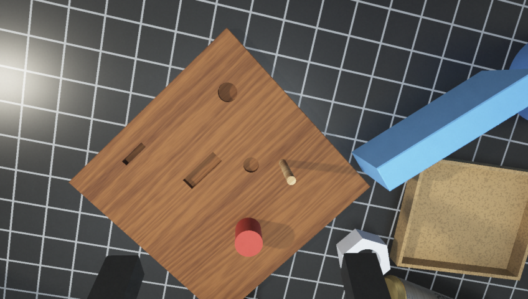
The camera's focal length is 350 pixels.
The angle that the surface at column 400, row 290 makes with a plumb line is 17°.
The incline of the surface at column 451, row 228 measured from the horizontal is 0°.
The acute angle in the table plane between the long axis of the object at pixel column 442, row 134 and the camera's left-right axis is 32°.
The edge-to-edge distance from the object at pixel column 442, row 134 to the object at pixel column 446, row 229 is 1 cm.
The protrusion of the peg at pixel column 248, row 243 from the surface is 3 cm.
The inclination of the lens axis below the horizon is 79°.
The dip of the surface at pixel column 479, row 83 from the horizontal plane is 90°.
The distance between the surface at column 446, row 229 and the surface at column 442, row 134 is 12 cm.
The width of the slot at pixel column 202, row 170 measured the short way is 1 cm.
